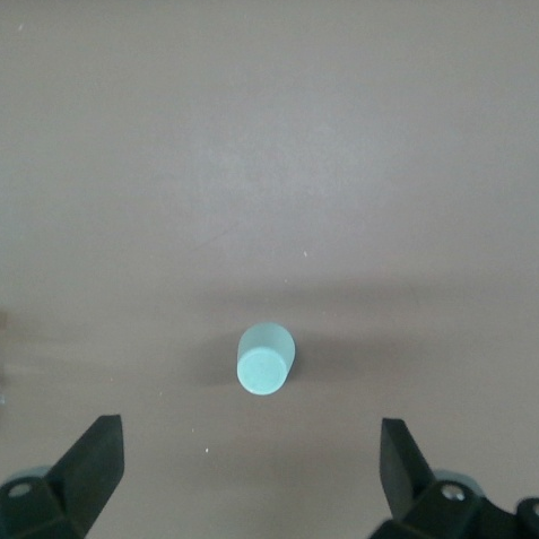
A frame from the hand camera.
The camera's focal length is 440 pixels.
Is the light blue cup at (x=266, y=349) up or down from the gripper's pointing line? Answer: Down.
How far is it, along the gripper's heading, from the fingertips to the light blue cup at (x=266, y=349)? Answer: ~326 mm.
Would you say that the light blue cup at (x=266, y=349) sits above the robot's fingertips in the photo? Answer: Yes.
